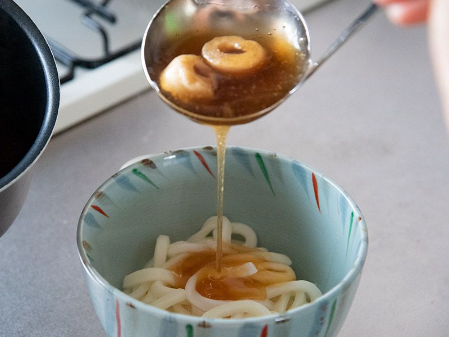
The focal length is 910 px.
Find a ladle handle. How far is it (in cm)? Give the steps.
Position in the image: (344, 37)
Edges: (304, 80), (376, 4)
Apparent size = sqrt((376 - 304)**2 + (80 - 4)**2) = 105 px
True size ~ 5.3 cm
Distance = focal length * true size / apparent size = 910 * 5.3 / 105 = 45.9 cm
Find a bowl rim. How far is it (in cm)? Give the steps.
Position in the image: (227, 323)
Edges: (83, 267), (366, 246)
Apparent size = sqrt((366 - 83)**2 + (267 - 246)**2) = 284 px
True size ~ 12.7 cm
Distance = focal length * true size / apparent size = 910 * 12.7 / 284 = 40.7 cm
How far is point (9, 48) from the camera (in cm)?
50.0
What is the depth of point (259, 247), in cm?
51.3
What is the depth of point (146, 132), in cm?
64.9
